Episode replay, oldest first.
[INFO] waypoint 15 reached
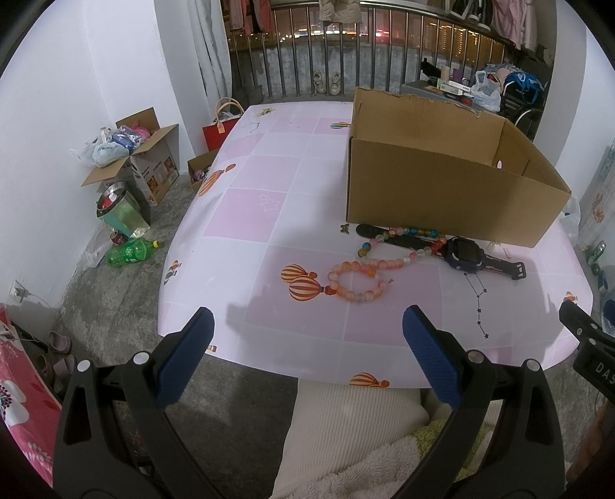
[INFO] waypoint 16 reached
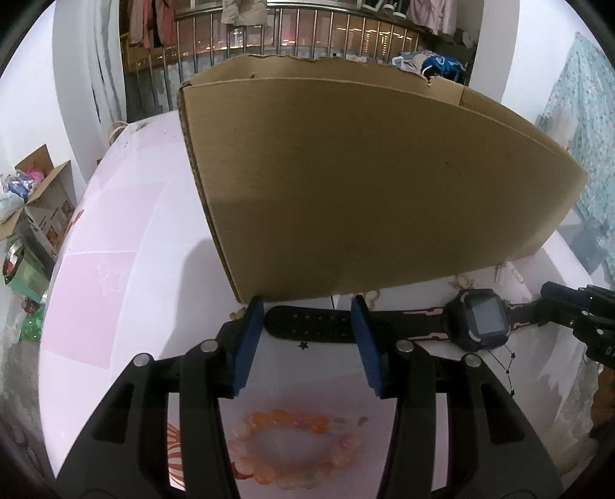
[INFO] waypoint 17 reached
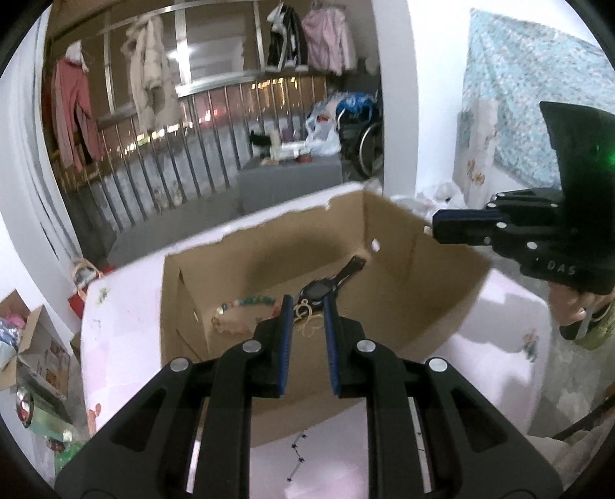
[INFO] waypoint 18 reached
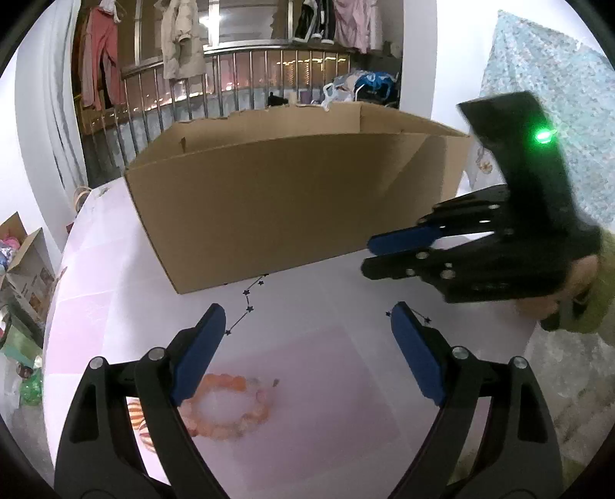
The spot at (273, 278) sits 194 mm from the camera.
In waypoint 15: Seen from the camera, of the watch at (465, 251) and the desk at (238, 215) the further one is the desk.
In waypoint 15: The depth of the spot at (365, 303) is 221 mm.
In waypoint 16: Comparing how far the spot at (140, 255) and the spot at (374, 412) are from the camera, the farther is the spot at (140, 255).
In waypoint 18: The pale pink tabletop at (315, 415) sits 111 mm from the camera.
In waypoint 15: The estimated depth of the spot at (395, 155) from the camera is 198 mm.
